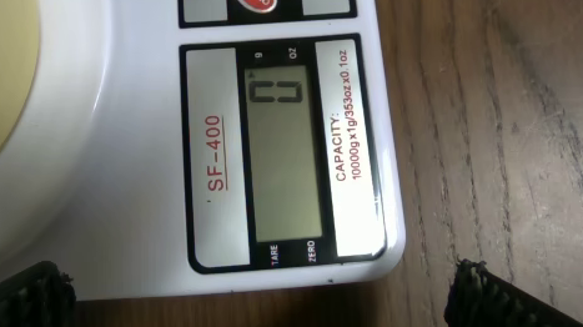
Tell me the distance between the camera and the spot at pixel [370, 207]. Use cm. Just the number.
12.0
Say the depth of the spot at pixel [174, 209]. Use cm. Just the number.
11.6
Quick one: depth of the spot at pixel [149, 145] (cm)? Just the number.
11.8
